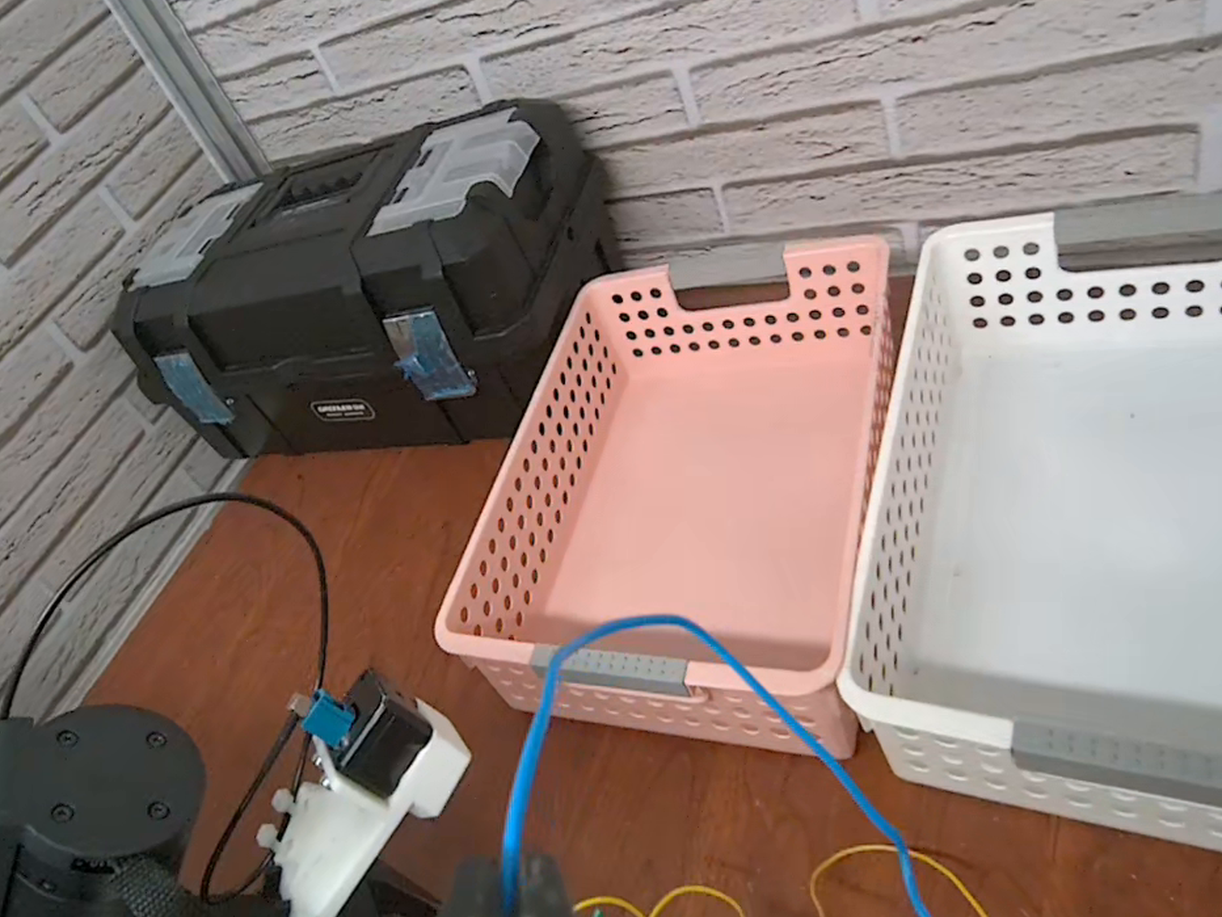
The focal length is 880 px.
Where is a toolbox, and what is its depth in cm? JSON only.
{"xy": [344, 311], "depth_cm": 62.7}
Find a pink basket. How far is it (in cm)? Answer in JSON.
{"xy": [685, 475], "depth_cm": 57.4}
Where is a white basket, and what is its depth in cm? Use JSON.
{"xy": [1201, 623], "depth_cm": 38.9}
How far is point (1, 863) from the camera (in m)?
0.251
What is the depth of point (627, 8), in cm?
62.6
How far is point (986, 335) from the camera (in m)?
0.531
